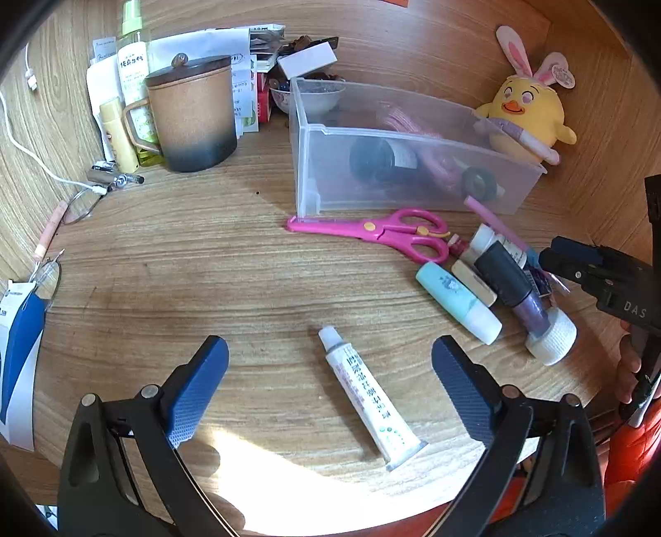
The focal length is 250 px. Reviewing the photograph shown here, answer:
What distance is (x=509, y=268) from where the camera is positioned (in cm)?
14.1

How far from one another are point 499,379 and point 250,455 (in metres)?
0.158

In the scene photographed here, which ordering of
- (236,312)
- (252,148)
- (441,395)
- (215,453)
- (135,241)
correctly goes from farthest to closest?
1. (252,148)
2. (135,241)
3. (236,312)
4. (441,395)
5. (215,453)

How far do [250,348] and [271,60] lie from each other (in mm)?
321

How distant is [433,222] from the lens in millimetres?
212

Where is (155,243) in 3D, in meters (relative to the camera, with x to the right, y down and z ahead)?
(-0.142, -0.020, 0.170)

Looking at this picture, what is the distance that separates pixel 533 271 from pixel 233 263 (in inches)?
9.75

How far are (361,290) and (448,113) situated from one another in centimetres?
29.4

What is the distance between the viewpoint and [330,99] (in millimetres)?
257

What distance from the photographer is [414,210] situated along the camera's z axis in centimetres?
21.2

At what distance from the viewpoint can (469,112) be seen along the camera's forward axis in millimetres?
275

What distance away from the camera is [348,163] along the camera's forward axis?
16.5cm

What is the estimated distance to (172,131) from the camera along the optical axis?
0.597 ft

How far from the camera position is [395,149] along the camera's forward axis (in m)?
0.160

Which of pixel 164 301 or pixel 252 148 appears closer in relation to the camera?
pixel 164 301

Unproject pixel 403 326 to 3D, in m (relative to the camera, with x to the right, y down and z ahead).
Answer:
(0.045, 0.036, 0.151)

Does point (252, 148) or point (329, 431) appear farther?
point (252, 148)

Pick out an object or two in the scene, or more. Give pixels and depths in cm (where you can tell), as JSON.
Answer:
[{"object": "brown lidded mug", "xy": [192, 116], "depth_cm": 17.7}, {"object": "dark bottle", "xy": [372, 159], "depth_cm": 16.6}, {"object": "white ointment tube", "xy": [368, 393], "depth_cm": 11.1}, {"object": "clear plastic bin", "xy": [314, 136]}, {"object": "white cable", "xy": [64, 180]}, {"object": "yellow chick plush", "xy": [525, 116]}]
